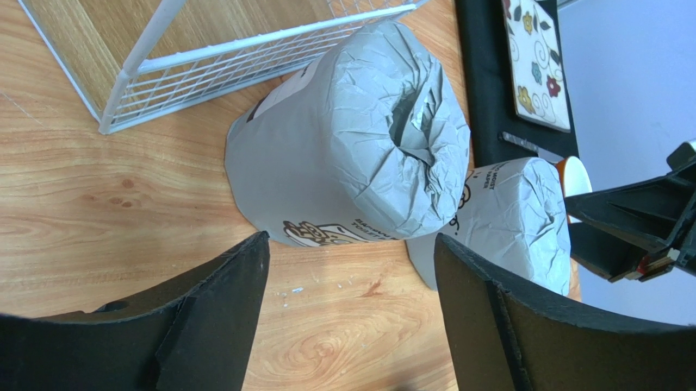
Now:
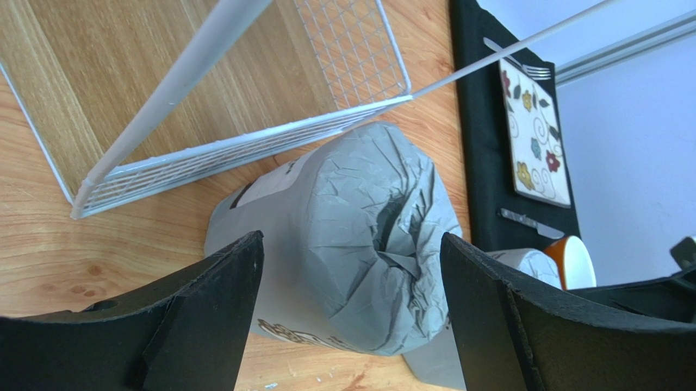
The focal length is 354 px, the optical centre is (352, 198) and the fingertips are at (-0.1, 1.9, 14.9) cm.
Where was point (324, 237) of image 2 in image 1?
[346, 123]
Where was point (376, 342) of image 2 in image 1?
[397, 221]
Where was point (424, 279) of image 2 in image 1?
[438, 165]
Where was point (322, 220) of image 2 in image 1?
[343, 107]
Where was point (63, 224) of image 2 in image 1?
[92, 140]
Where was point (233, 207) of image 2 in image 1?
[250, 120]
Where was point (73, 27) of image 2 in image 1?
out of view
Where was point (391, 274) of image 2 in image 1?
[407, 162]
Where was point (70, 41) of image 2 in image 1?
out of view
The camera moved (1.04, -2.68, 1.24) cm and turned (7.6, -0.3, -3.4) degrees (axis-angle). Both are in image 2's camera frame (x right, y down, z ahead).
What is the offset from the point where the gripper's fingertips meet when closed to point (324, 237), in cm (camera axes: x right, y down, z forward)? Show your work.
Same point in image 1: (346, 123)
Lens distortion: small
Corrected for the turn = (346, 123) rotated by (-7.6, 0.3, 3.4) degrees = (351, 171)
Disparity in y = 171 - 237 = -66 px
Pixels from centre = 171 - 198 = -27 px
Depth = (focal length · move down - pixels from centre · move ahead) / disparity = (354 · (-2.68) - (-27) · 1.24) / (-66) = (-948.72 - (-33.48)) / (-66) = -915.24 / (-66) = 13.9 cm
Right of the camera = (x - centre x) · depth / focal length = (324 - 352) · 13.9 / 354 = -1.1 cm
Down from the camera = (y - centre y) · depth / focal length = (237 - 198) · 13.9 / 354 = 1.5 cm
From the fingertips = (right, down, depth) - fingertips = (-1.1, 1.5, 13.9) - (-0.1, 1.9, 14.9) = (-1.0, -0.4, -1.0) cm
If I closed now, would that point be between the fingertips? maybe
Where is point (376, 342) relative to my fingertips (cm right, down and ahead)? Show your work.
Same point in image 1: (397, 221)
Lens distortion: small
Corrected for the turn = (397, 221) rotated by (-7.6, 0.3, 3.4) degrees = (397, 272)
Disparity in y = 272 - 342 = -70 px
Pixels from centre = 272 - 198 = 74 px
Depth = (focal length · move down - pixels from centre · move ahead) / disparity = (354 · (-2.68) - 74 · 1.24) / (-70) = (-948.72 - 91.76) / (-70) = -1040.48 / (-70) = 14.9 cm
Right of the camera = (x - centre x) · depth / focal length = (376 - 352) · 14.9 / 354 = 1.0 cm
Down from the camera = (y - centre y) · depth / focal length = (342 - 198) · 14.9 / 354 = 6.1 cm
From the fingertips = (right, down, depth) - fingertips = (1.0, 6.1, 14.9) - (-0.1, 1.9, 14.9) = (1.1, 4.2, 0.0) cm
If I closed now, would that point be between the fingertips? no
